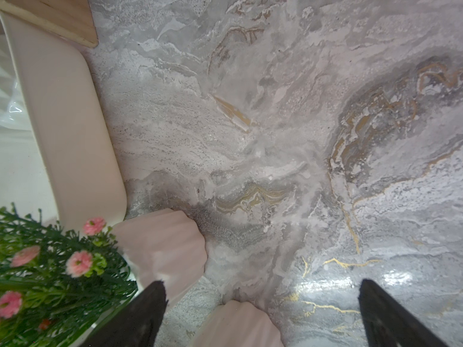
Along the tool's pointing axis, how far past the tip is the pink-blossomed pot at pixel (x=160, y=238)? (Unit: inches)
Approximately 3.0 inches.
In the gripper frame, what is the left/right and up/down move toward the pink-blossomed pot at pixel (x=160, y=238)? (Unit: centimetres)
It's 9.0 centimetres left and 3.9 centimetres down in the gripper's frame.
